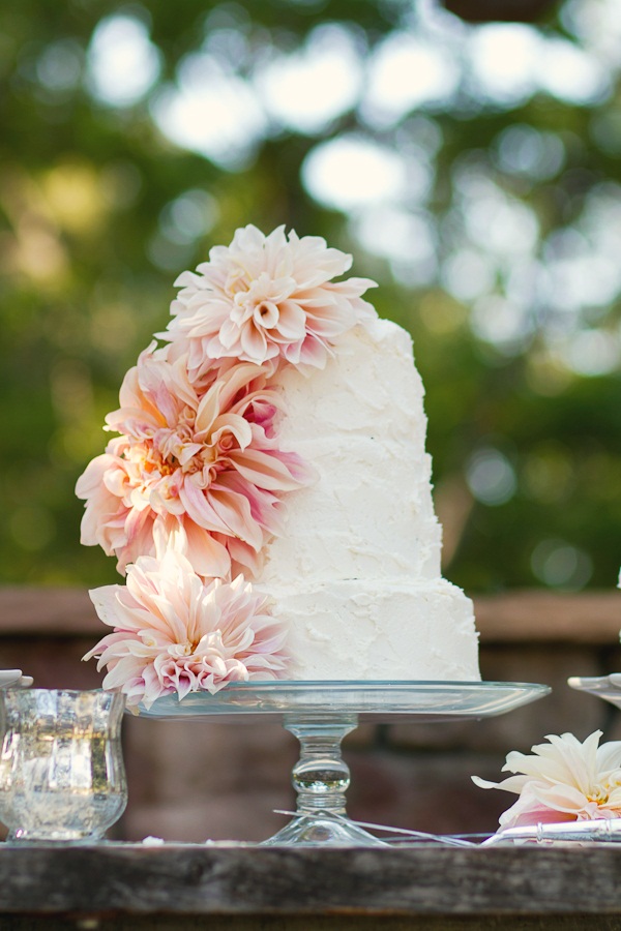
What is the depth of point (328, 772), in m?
1.86
